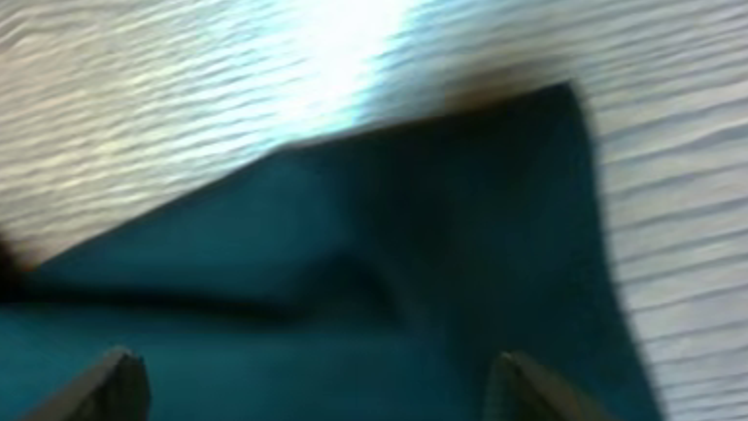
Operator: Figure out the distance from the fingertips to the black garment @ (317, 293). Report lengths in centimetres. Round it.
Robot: Approx. 14 cm
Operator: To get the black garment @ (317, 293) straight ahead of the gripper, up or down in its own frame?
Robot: Down
